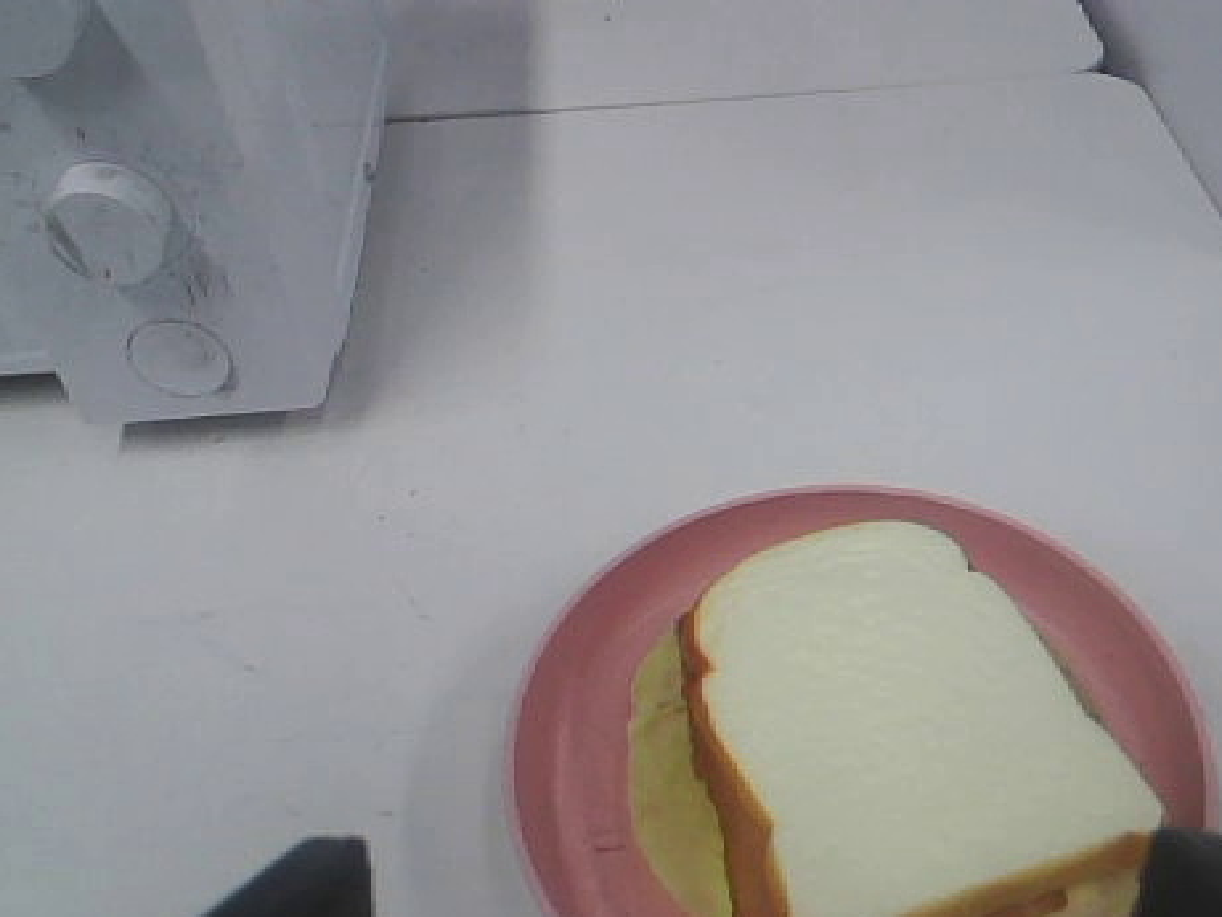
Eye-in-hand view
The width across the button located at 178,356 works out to 3.6 centimeters.
